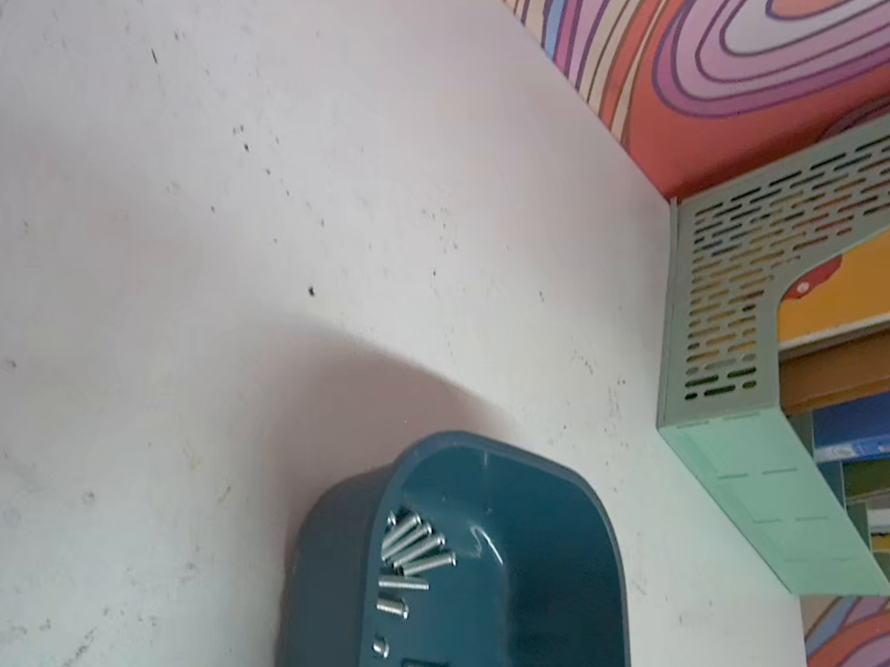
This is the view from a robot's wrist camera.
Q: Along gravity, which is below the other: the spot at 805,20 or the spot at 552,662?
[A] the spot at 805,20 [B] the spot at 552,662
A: B
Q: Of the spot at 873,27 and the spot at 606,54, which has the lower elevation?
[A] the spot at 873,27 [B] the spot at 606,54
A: B
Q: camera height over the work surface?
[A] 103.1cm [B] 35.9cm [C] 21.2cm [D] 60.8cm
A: C
